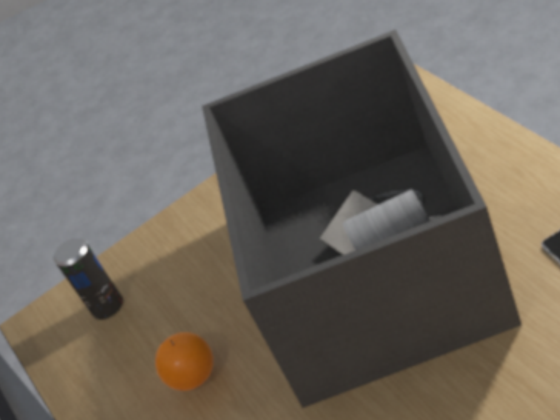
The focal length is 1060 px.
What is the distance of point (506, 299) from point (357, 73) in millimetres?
413

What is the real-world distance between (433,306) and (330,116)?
39.3cm

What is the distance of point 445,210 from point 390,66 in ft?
0.730

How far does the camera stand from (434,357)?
1.359 meters

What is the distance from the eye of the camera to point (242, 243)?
1327 mm

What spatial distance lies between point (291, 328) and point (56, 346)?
486 mm

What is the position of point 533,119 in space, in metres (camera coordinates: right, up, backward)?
(0.691, 0.247, -2.876)

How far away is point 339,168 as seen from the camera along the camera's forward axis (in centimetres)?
164.0

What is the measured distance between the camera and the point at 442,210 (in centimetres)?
153.4

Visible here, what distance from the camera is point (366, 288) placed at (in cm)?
125.6

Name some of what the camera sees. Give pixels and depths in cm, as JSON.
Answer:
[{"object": "cup", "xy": [385, 220], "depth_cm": 132.4}, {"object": "can", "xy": [88, 279], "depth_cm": 155.2}]

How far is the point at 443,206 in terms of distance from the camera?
5.043 feet

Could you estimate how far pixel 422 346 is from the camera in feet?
4.401

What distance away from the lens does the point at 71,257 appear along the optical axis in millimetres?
1529

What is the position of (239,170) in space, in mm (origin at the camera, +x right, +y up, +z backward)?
(-61, 60, -1594)
